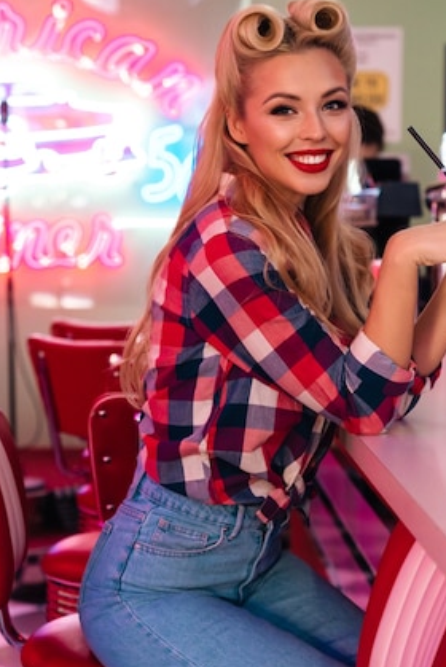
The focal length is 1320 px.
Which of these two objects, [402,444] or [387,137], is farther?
[387,137]

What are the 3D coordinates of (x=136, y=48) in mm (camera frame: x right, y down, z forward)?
(-467, -1533, 7170)

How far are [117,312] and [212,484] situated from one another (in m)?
5.66

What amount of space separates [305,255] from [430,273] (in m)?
1.81

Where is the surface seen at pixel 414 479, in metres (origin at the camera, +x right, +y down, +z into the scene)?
(0.23, 0.18, 1.59)

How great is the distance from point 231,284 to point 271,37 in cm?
39

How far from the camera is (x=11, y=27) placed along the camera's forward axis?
23.4 ft

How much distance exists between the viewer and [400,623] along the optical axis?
55.4 inches

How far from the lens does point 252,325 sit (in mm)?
1721

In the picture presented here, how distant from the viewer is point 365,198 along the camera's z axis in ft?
11.8

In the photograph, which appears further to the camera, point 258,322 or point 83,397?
point 83,397

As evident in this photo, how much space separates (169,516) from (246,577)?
5.2 inches

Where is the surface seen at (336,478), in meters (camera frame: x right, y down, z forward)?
(0.33, 0.42, 3.78)

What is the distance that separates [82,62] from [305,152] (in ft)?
17.9

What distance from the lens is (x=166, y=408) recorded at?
180 cm

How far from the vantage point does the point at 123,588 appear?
5.57ft

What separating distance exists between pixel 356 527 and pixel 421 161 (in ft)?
14.2

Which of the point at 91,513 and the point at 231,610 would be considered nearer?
the point at 231,610

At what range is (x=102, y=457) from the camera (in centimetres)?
223

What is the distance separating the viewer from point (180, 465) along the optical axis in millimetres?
1754

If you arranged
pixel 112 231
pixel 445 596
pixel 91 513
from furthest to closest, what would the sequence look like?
pixel 112 231 > pixel 91 513 > pixel 445 596

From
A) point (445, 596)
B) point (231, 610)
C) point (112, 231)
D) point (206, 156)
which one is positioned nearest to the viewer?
point (445, 596)

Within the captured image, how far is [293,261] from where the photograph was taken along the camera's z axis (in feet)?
5.92
